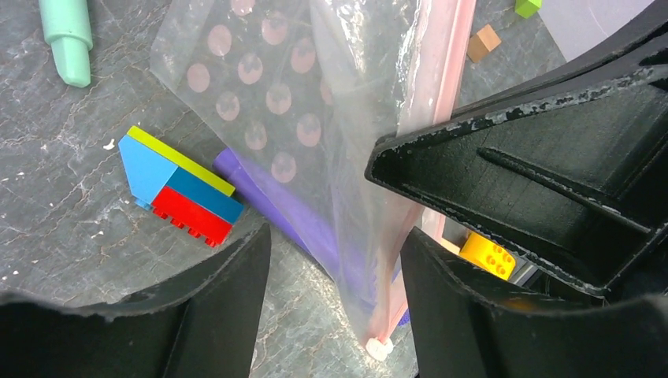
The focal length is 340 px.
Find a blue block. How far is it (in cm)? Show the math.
Location: (184, 183)
Opposite edges: (171, 175), (239, 216)
Apparent span = √((239 - 171)² + (216 - 175)²) = 79 px
True span ≈ 6.4 cm
Depth = focal length · true span / apparent span = 340 · 6.4 / 79 = 27.5 cm
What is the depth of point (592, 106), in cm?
9.3
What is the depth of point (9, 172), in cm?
26.7
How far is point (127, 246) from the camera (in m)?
0.29
